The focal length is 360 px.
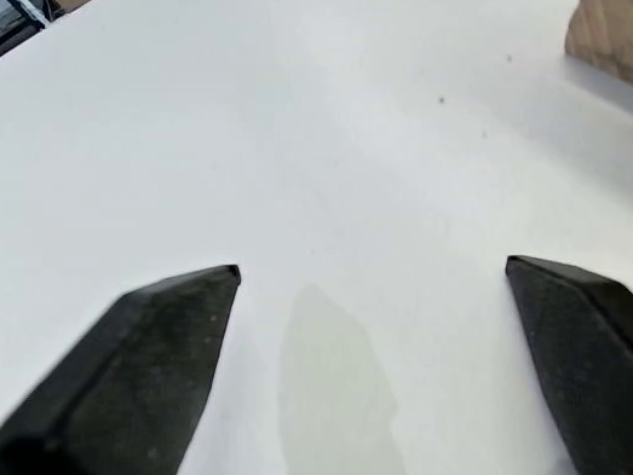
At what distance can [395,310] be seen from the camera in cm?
10.3

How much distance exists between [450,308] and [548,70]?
103mm

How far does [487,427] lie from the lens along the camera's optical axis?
0.079 meters

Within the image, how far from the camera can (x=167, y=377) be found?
6.9cm

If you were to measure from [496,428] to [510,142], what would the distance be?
3.62 inches

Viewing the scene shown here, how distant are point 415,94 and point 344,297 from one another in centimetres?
9.3

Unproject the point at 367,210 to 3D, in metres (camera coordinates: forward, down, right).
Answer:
(0.126, -0.009, 0.018)

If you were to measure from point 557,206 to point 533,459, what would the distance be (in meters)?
0.070

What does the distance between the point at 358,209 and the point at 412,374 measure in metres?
0.059

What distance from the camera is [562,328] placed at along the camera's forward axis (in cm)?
6.7

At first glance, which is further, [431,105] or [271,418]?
[431,105]

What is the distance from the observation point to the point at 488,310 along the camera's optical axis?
3.69 inches

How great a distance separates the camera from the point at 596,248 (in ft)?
0.305

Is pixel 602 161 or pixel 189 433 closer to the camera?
pixel 189 433

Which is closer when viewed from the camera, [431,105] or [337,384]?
[337,384]

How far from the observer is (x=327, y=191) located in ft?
0.453

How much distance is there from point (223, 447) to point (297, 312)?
0.135 feet

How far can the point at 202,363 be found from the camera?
0.266ft

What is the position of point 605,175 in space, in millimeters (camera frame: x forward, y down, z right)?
(104, -19, 86)

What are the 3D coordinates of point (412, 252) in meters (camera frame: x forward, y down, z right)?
(0.112, 0.005, 0.030)

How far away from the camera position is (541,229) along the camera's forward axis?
101mm
